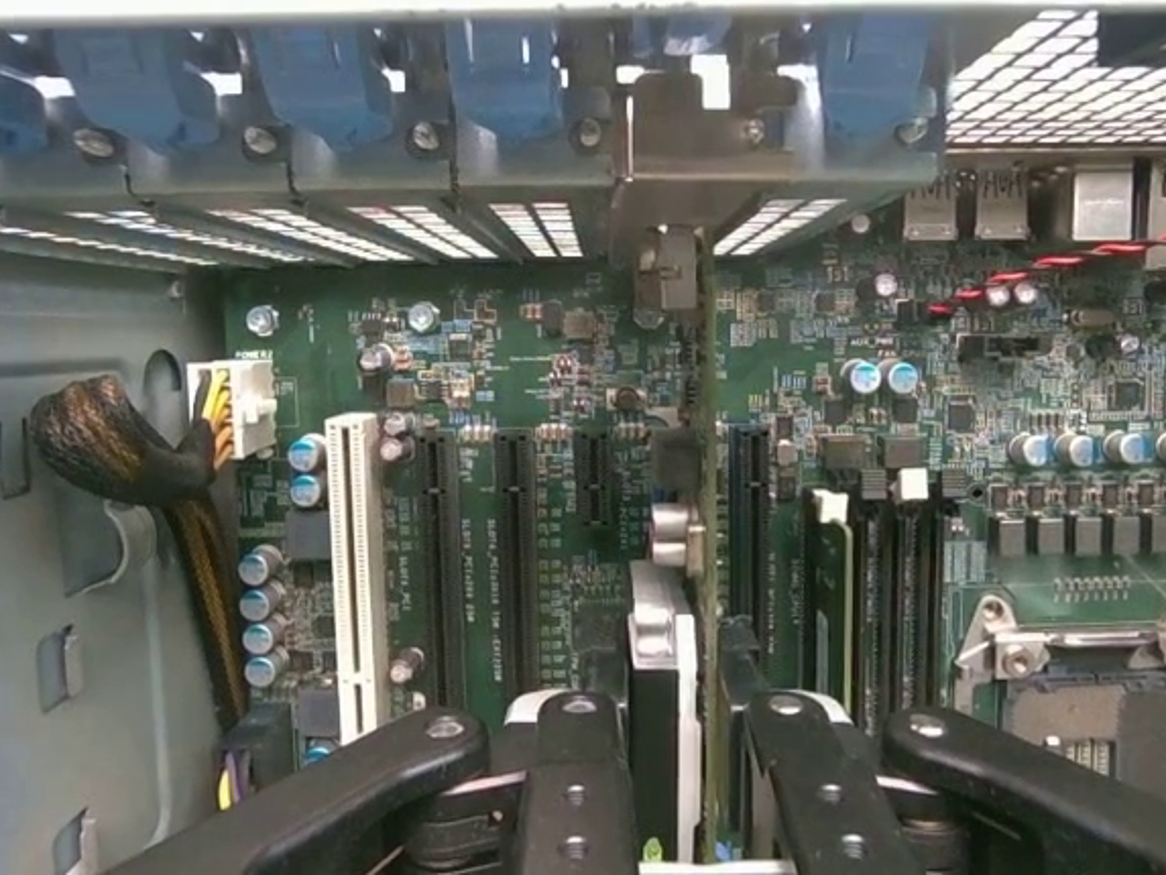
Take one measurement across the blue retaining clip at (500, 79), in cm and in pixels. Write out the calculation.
Real size ≈ 1.2 cm
Edge pixels: (450, 85), (557, 73)
Size in pixels = √((557 - 450)² + (85 - 73)²) = 108 px
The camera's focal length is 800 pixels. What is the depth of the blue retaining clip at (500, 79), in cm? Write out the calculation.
Depth = focal length × real size / size in pixels = 800 × 1.2 / 108 = 8.9 cm
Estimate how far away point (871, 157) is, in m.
0.102
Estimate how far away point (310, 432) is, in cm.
21.0
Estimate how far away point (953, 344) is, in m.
0.213
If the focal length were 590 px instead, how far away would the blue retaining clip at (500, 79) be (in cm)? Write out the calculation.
Depth = focal length × real size / size in pixels = 590 × 1.2 / 108 = 6.6 cm
